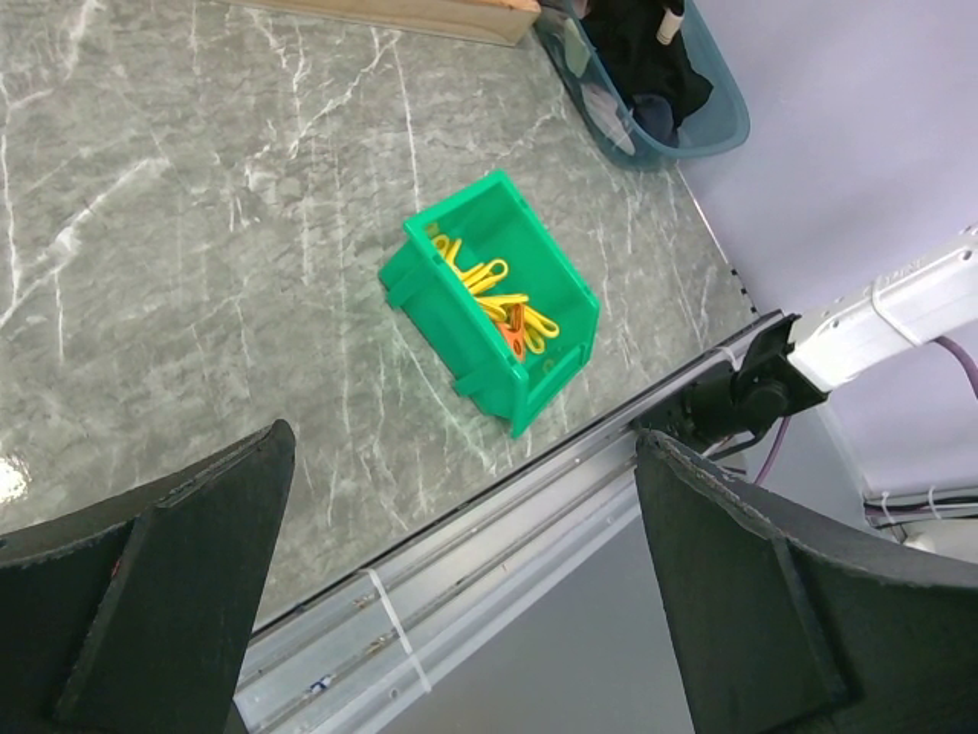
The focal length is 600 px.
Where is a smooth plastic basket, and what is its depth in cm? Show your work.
Pixel: (497, 225)
Opposite edges: (426, 210), (560, 389)
Size in the image = sqrt((560 - 426)^2 + (389 - 210)^2) = 224 px
Actual size ≈ 18.4 cm
Depth = focal length * actual size / size in the image = 600 * 18.4 / 224 = 49.3 cm
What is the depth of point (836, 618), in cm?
6.4
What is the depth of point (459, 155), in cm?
58.3
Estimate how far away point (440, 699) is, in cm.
40.4
